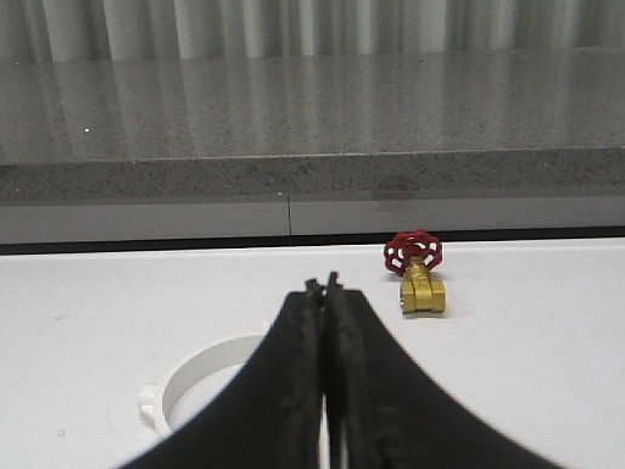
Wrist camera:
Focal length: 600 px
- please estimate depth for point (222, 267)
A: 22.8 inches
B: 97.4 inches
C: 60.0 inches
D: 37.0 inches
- A
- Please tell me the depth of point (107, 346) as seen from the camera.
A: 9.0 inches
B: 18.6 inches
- B
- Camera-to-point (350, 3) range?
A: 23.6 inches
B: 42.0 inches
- B
